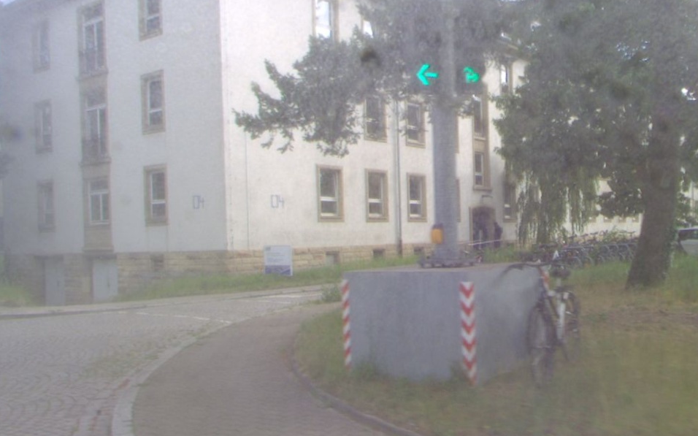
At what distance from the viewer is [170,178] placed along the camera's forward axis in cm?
2863

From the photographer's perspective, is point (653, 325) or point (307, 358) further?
point (653, 325)

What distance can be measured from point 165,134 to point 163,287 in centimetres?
686

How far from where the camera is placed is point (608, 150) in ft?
94.4

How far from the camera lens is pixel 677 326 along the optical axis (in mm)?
8361

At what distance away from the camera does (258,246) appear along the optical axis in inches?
1075

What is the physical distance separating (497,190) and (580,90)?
47.4 ft

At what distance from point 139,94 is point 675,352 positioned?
1053 inches

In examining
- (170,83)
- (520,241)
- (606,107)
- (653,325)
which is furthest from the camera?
(520,241)

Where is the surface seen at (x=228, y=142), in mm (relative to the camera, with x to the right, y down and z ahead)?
(-4160, -2597, 26501)

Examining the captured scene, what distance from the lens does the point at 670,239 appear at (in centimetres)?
1271

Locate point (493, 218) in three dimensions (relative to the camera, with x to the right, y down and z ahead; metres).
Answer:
(8.16, 0.00, 39.71)

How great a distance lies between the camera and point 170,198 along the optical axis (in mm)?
28644

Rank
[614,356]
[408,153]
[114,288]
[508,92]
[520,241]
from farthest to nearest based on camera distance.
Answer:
[520,241]
[408,153]
[114,288]
[508,92]
[614,356]

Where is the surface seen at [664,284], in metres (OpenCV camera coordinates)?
(5.59, 1.12, 12.04)

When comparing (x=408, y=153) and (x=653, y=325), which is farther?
(x=408, y=153)

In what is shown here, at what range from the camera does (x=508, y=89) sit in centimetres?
1281

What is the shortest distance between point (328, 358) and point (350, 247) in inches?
918

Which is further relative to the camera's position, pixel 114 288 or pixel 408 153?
pixel 408 153

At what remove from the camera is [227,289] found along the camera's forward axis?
71.8 ft

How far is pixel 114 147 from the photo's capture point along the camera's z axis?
31234 millimetres

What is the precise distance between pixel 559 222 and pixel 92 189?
22.9 metres

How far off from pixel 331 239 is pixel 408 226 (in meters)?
5.20
